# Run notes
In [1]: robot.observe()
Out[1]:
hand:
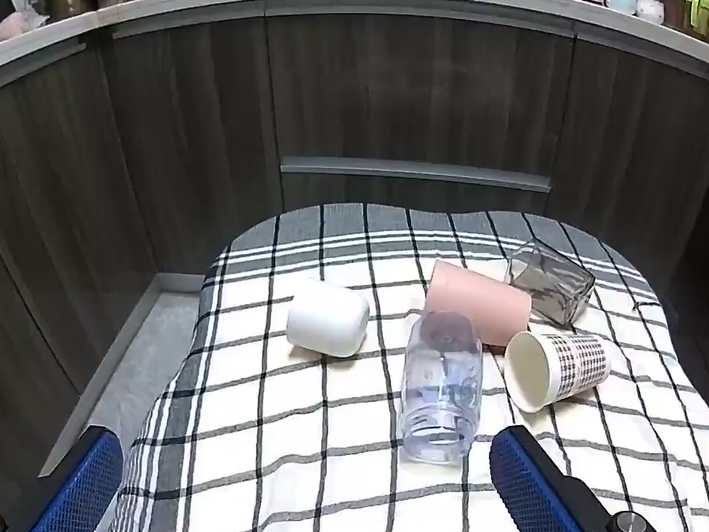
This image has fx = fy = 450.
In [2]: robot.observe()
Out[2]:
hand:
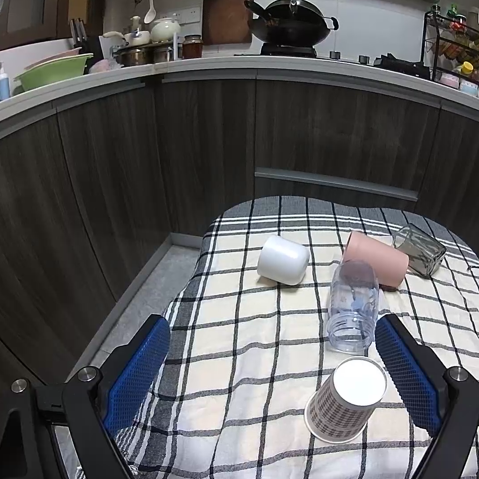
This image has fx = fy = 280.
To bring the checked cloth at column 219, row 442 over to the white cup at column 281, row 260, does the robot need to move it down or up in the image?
Up
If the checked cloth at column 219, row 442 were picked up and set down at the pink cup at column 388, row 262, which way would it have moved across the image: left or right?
Right
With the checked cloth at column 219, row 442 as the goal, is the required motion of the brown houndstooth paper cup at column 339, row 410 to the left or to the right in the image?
Left
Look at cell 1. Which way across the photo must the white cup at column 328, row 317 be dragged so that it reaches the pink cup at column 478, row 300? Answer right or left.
Right
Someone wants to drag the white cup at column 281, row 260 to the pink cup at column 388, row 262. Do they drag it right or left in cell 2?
Right
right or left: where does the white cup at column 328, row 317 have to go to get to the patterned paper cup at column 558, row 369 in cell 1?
Right
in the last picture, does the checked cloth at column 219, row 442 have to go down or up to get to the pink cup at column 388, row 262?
Up
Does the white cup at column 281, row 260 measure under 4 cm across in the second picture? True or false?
False
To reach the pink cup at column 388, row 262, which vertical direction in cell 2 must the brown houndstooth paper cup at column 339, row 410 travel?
Up
